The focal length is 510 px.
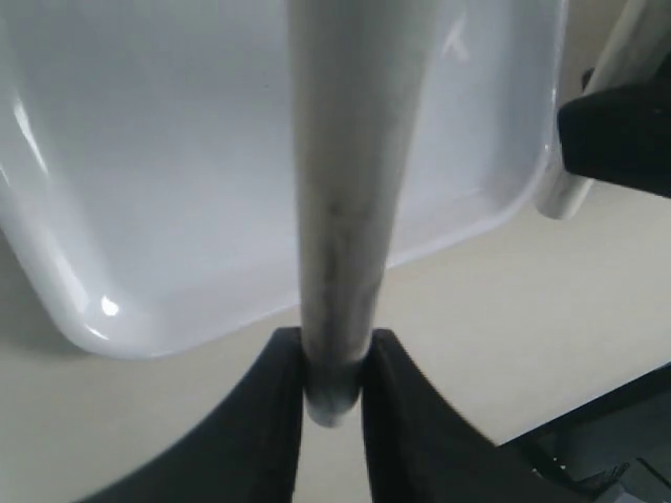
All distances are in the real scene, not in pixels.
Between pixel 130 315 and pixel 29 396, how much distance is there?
0.142ft

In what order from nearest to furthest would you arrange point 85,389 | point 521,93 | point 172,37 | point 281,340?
point 281,340 → point 172,37 → point 85,389 → point 521,93

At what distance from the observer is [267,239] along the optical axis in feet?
0.608

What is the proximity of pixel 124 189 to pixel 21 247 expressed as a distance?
3.2 centimetres

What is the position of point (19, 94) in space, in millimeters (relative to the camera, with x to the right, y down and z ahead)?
(-80, -34, 133)

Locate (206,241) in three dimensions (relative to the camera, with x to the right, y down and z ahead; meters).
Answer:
(-0.043, 0.004, 0.175)

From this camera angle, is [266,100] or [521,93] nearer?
[266,100]

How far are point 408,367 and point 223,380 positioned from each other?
0.432 feet

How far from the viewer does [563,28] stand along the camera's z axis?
0.199 metres

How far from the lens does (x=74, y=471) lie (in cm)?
19.8

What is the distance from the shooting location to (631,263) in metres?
0.304

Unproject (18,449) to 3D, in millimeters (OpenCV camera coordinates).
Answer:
(-111, 77, 182)

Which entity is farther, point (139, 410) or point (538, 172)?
point (538, 172)

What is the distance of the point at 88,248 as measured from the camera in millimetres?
159

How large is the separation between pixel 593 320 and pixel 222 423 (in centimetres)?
29.7

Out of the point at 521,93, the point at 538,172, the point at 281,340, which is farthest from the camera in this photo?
the point at 538,172

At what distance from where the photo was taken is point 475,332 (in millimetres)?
269

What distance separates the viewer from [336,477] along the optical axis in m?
0.276

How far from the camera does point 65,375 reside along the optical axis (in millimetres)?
177

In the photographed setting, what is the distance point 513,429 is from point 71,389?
27.0 centimetres

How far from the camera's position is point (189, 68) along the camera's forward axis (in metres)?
0.148

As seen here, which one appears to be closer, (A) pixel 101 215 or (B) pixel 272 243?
(A) pixel 101 215

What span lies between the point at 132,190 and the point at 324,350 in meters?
0.091
